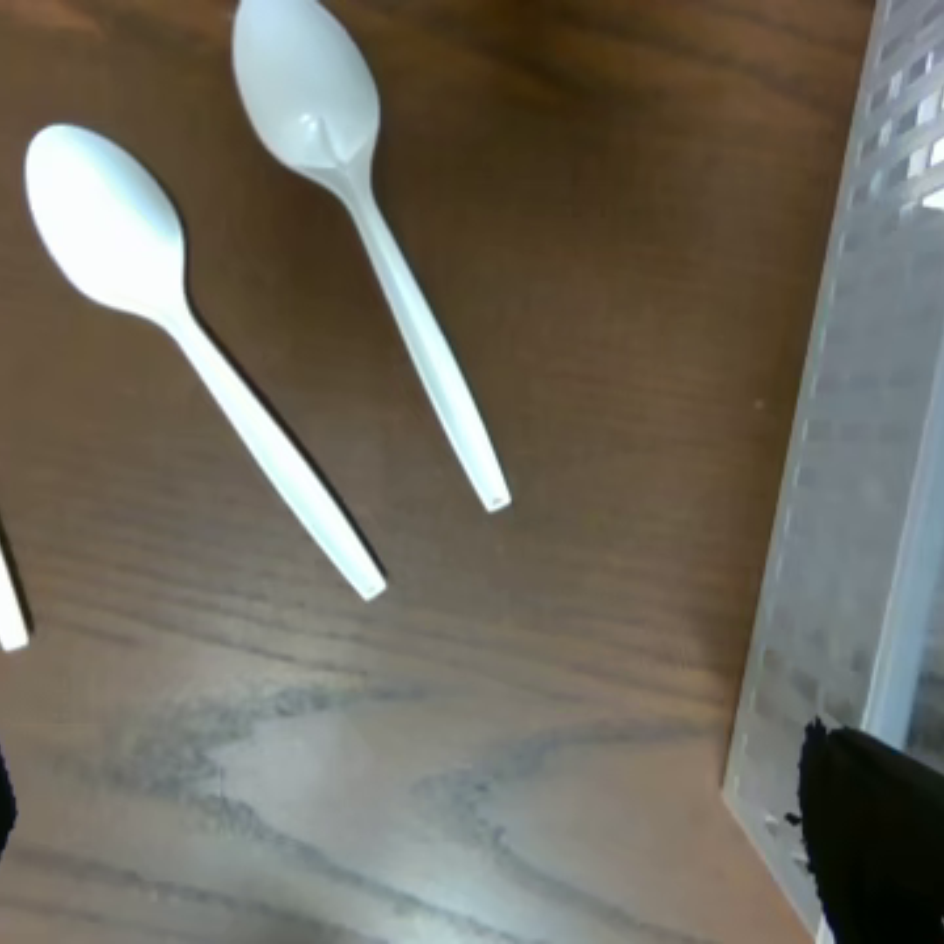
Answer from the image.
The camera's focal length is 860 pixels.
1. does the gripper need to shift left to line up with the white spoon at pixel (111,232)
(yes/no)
Yes.
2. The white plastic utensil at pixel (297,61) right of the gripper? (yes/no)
No.
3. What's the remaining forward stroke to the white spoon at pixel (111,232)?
18.4 centimeters.
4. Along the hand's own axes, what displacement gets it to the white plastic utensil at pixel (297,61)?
Left 2.8 centimeters, up 7.1 centimeters, forward 20.4 centimeters.
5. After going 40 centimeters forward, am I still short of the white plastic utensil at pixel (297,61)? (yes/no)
No.
